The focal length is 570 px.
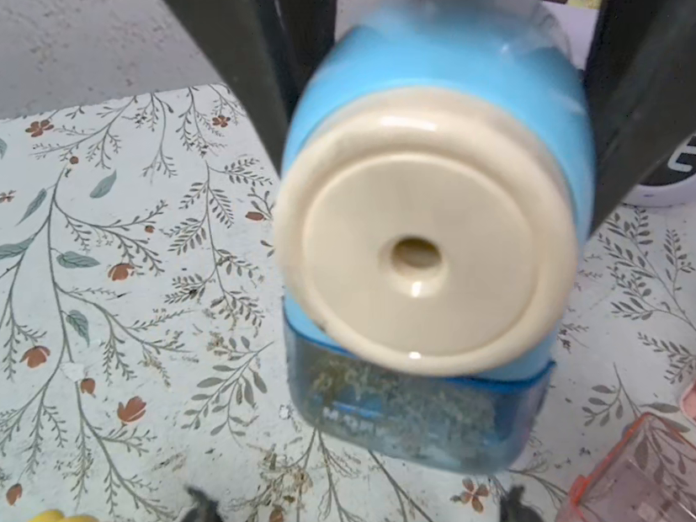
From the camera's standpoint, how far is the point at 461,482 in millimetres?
240

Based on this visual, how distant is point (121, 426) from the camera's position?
0.820 ft

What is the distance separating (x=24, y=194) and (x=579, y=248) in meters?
0.348

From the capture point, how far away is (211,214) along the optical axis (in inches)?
13.45

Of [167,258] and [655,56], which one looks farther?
[167,258]

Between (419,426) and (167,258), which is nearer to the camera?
(419,426)

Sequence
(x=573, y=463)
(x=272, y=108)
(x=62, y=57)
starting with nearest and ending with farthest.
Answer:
(x=272, y=108)
(x=573, y=463)
(x=62, y=57)

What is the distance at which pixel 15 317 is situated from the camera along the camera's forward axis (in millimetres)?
285

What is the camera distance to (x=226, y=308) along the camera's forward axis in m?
0.294

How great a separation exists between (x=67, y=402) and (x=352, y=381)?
0.193 m

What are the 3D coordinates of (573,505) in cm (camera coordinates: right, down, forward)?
(9.1, 9.1, 23.2)

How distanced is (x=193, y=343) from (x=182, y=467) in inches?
2.32

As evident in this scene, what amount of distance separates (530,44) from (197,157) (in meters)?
0.314

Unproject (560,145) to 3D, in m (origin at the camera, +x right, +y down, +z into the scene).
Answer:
(0.033, -0.017, 0.085)

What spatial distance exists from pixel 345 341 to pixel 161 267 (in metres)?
0.233

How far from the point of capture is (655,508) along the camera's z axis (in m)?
0.236

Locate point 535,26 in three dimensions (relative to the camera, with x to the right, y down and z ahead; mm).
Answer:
(34, -40, 100)

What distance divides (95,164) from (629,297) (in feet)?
1.094

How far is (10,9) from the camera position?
0.419 metres

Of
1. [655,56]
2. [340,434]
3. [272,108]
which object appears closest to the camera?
[655,56]

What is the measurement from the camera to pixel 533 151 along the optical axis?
0.080 metres

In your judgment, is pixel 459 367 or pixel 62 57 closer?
pixel 459 367

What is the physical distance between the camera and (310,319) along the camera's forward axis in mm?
103
